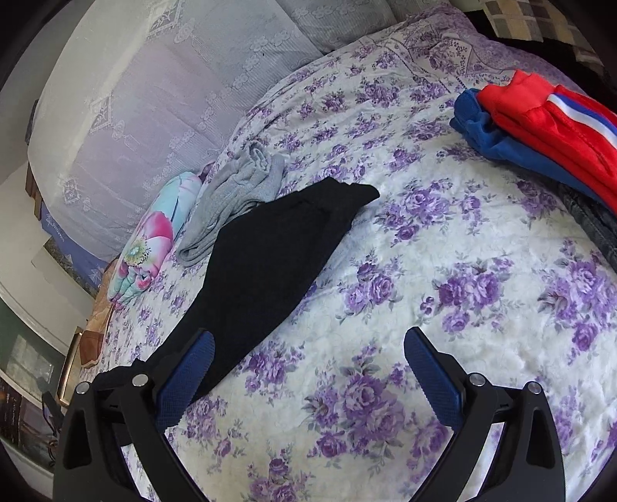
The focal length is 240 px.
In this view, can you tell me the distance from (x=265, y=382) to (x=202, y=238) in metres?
0.323

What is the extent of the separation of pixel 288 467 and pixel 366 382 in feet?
0.265

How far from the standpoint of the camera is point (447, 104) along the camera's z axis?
0.869 feet

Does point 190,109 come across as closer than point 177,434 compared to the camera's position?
No

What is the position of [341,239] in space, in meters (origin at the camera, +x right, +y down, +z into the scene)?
(0.028, -0.022, 0.217)

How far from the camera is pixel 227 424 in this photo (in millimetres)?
161

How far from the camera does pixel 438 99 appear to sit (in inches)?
11.21

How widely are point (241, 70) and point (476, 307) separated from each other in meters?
0.706

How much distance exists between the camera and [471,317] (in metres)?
0.110

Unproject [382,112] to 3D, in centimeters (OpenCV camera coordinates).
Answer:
(13.4, -28.2, 36.6)

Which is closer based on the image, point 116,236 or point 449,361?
point 449,361

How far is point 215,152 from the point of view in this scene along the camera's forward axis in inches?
27.26

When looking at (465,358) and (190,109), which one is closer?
(465,358)

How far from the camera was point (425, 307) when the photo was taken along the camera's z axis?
0.443 feet

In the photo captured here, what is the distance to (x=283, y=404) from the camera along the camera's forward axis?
15.1 cm

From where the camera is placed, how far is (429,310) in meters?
0.131

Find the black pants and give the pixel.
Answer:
(266, 267)

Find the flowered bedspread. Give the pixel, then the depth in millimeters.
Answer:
(444, 309), 125 millimeters

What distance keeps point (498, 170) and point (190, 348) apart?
25.6 cm
